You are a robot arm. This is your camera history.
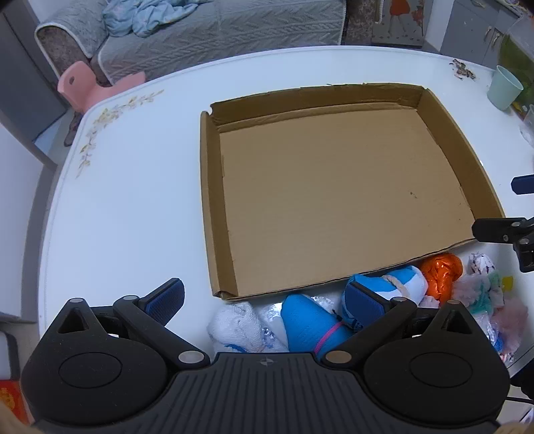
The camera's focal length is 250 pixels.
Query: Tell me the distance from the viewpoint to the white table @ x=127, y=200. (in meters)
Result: about 0.292 meters
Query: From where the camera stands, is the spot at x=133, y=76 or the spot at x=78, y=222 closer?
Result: the spot at x=78, y=222
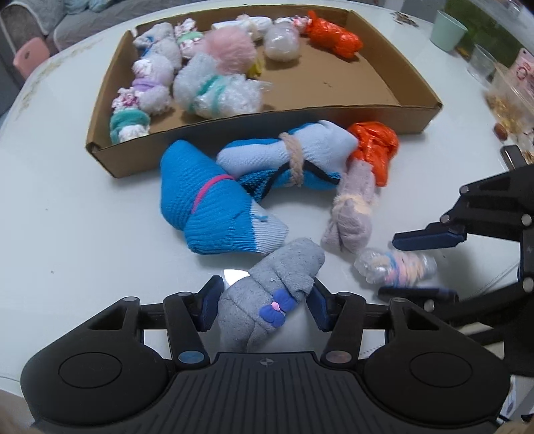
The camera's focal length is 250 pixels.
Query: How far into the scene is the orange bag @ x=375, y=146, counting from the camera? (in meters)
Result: about 0.179 meters
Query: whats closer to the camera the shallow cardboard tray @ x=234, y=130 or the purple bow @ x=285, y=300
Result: the purple bow
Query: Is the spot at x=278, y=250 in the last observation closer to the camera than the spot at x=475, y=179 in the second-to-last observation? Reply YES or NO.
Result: YES
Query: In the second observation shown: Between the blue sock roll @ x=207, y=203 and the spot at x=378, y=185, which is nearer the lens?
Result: the blue sock roll @ x=207, y=203
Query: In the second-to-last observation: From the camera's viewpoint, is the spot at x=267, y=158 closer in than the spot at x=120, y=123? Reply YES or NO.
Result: YES
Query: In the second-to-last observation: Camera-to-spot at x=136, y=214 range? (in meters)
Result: about 0.282 meters
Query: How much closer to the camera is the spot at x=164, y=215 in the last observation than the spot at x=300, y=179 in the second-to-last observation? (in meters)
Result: 0.116 meters
